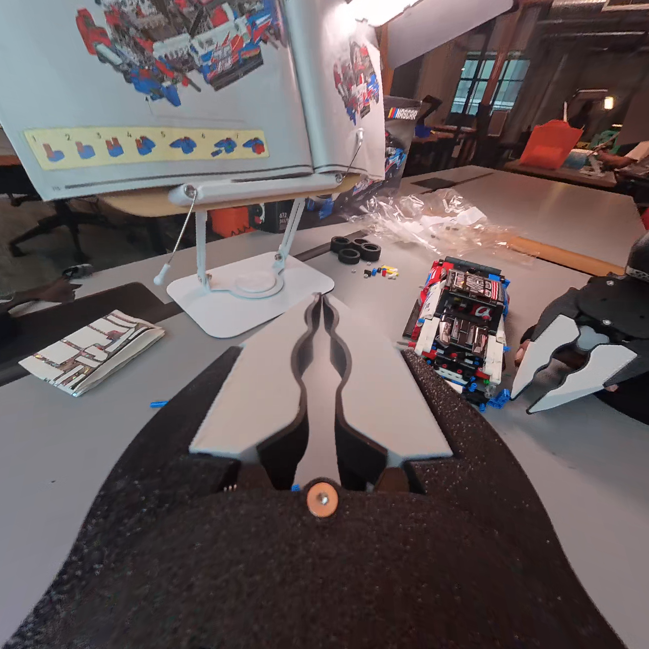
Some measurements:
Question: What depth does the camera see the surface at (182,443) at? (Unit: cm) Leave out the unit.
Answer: 6.5

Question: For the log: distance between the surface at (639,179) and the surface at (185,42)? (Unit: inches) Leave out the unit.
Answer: 141.7

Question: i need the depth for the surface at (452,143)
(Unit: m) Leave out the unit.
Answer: 3.813

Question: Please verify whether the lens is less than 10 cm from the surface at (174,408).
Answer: Yes.

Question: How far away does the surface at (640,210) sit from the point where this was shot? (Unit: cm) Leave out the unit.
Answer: 134.2

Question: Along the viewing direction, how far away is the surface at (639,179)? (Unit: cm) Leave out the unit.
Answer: 230.1

